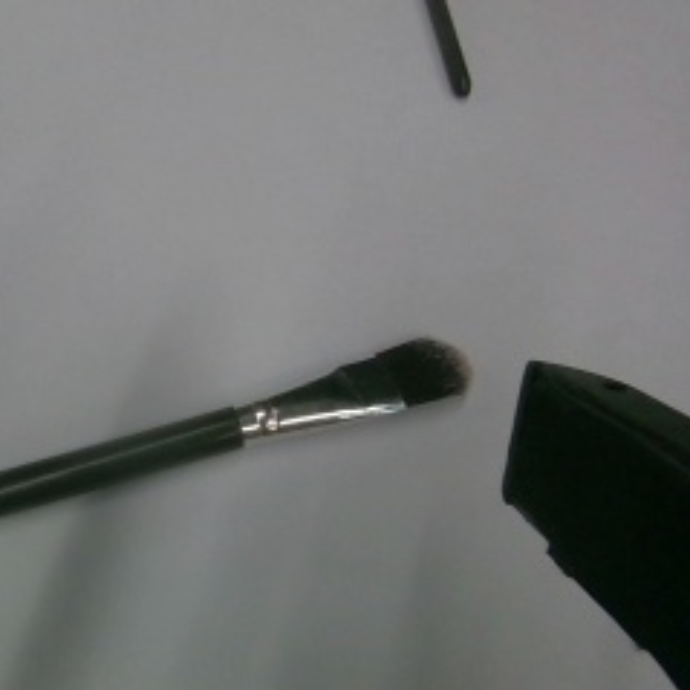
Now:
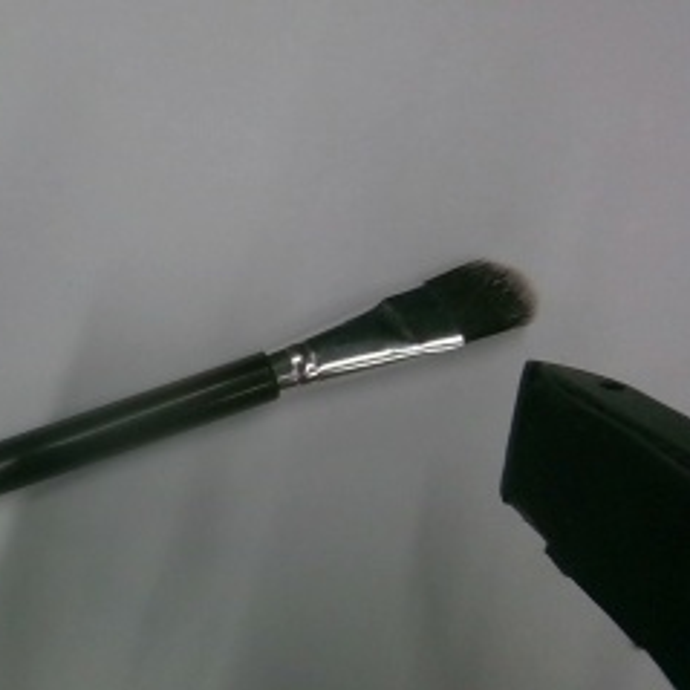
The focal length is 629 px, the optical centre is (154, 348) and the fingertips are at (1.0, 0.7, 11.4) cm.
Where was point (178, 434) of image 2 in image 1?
[158, 474]
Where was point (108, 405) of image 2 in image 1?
[97, 445]
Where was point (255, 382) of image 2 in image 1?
[224, 432]
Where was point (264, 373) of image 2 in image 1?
[231, 425]
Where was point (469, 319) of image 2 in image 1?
[411, 386]
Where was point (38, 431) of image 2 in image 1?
[37, 464]
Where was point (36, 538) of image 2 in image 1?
[34, 561]
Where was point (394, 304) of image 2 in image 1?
[347, 371]
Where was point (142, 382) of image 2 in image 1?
[126, 427]
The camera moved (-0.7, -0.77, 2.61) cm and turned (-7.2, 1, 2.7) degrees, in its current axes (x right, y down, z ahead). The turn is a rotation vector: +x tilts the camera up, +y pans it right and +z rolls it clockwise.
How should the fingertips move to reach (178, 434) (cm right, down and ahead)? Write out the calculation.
Same point in image 1: (158, 474)
Lens distortion: small
Corrected for the turn = (158, 474) rotated by (7.2, -1, -2.7) degrees = (151, 393)
Shift in y = 393 − 434 = -41 px
Pixels from centre = 393 − 348 = 45 px
Depth = (focal length × move down − pixels from centre × move ahead) ÷ shift = (629 × (-0.77) − 45 × 2.61) ÷ (-41) = (-484.33 − 117.45) ÷ (-41) = -601.78 ÷ (-41) = 14.7 cm
Right of the camera = (x − centre x) × depth ÷ focal length = (178 − 154) × 14.7 ÷ 629 = 0.6 cm
Down from the camera = (y − centre y) × depth ÷ focal length = (434 − 348) × 14.7 ÷ 629 = 2.0 cm
Offset = (right, down, depth) − fingertips = (0.6, 2.0, 14.7) − (1.0, 0.7, 11.4) = (-0.4, 1.3, 3.3) cm
Would closing now pinch that exact spot? no
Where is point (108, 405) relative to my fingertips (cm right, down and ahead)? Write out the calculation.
Same point in image 1: (97, 445)
Lens distortion: small
Corrected for the turn = (97, 445) rotated by (7.2, -1, -2.7) degrees = (89, 368)
Shift in y = 368 − 405 = -37 px
Pixels from centre = 368 − 348 = 20 px
Depth = (focal length × move down − pixels from centre × move ahead) ÷ shift = (629 × (-0.77) − 20 × 2.61) ÷ (-37) = (-484.33 − 52.2) ÷ (-37) = -536.53 ÷ (-37) = 14.5 cm
Right of the camera = (x − centre x) × depth ÷ focal length = (108 − 154) × 14.5 ÷ 629 = -1.1 cm
Down from the camera = (y − centre y) × depth ÷ focal length = (405 − 348) × 14.5 ÷ 629 = 1.3 cm
Offset = (right, down, depth) − fingertips = (-1.1, 1.3, 14.5) − (1.0, 0.7, 11.4) = (-2.1, 0.6, 3.1) cm
Would closing now pinch that exact spot? no
